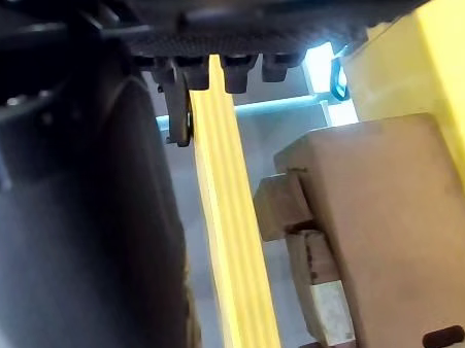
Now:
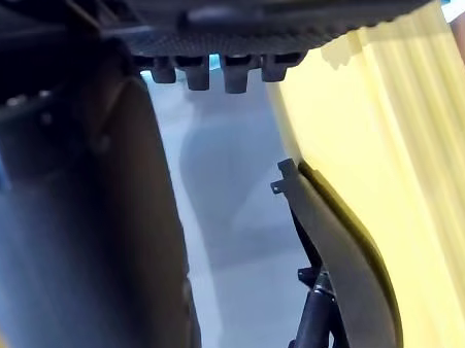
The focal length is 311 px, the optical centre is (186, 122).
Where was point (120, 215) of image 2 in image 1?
on the gripper
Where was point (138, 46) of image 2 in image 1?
on the gripper
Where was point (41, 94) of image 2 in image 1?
on the gripper
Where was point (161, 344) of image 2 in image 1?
on the gripper
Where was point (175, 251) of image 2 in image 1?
on the gripper
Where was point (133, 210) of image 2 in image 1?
on the gripper
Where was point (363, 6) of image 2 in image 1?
on the gripper
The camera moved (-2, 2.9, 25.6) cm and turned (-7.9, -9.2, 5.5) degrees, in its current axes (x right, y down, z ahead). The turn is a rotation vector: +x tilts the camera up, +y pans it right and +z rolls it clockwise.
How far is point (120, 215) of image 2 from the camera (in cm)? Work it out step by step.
Match in image 1: it moves with the camera, so can't triangulate
Estimated depth ≈ 5.3 cm
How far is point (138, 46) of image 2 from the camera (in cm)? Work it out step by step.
Match in image 1: it moves with the camera, so can't triangulate
Estimated depth ≈ 6.5 cm
